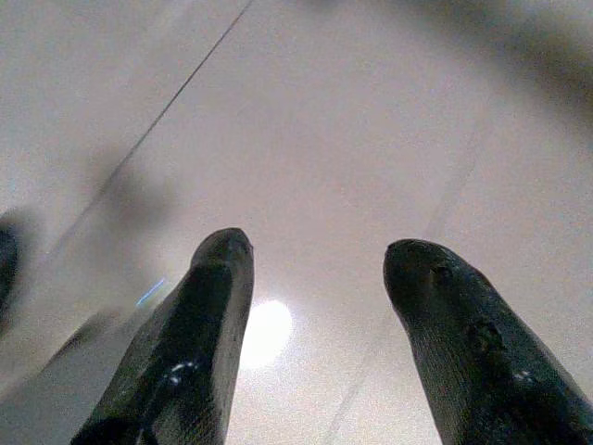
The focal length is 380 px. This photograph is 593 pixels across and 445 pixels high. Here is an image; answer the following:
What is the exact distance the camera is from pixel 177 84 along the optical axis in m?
0.657

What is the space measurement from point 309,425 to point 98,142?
22.20 inches

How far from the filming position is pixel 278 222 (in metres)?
0.643

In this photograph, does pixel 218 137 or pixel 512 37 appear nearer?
pixel 218 137

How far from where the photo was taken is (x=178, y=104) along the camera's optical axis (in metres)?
0.650

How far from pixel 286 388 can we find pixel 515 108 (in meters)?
0.793

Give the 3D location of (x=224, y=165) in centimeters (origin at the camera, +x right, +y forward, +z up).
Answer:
(-12.6, 64.5, 9.5)

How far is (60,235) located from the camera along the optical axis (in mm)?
573

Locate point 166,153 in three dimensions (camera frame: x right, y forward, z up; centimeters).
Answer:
(-22.1, 62.9, 11.3)

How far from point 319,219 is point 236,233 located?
559mm

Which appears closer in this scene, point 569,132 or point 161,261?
point 161,261

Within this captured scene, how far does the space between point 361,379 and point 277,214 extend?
0.307 metres

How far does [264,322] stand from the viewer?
0.605 m

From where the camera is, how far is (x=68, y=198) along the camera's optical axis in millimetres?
585

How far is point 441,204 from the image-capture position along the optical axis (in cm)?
72.7

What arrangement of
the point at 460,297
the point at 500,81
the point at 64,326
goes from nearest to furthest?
the point at 460,297, the point at 64,326, the point at 500,81

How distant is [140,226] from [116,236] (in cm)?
3.9

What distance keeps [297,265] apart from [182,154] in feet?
0.890

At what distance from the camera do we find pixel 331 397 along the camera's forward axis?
23.83 inches

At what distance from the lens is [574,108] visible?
0.905 metres

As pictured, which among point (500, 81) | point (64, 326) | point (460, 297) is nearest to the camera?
point (460, 297)

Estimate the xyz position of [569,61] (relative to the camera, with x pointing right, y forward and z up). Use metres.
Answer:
(0.664, 0.924, 0.390)
